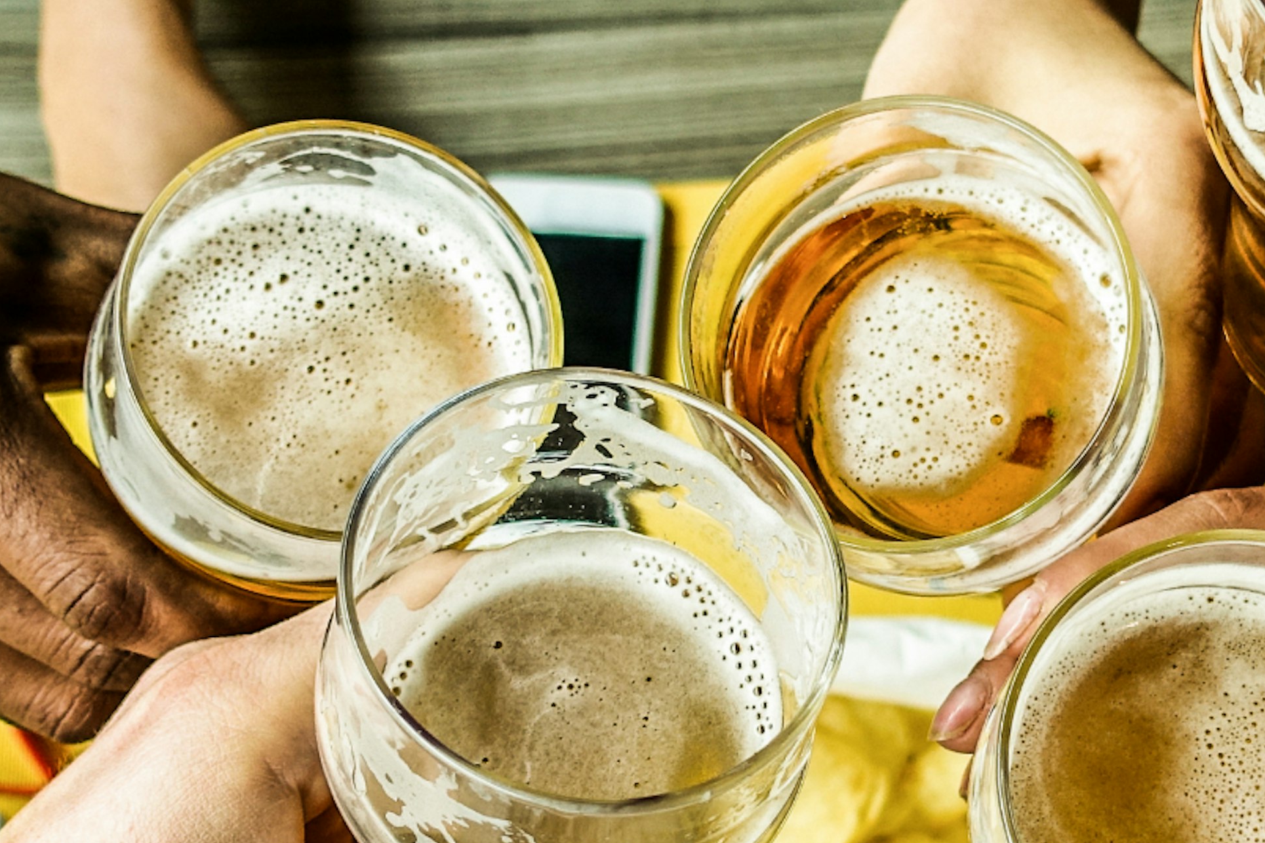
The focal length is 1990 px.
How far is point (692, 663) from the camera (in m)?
0.369
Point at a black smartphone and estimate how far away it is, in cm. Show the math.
Pixel: (595, 259)
Edges: (562, 176), (638, 370)
Apparent span = sqrt((638 - 562)^2 + (370 - 176)^2) = 208 px
True span ≈ 5.8 cm
Depth = focal length * true span / apparent span = 1990 * 5.8 / 208 = 55.5 cm
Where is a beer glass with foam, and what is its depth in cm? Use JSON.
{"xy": [570, 665], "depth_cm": 36.4}
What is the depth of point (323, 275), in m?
0.396
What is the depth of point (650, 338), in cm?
54.6
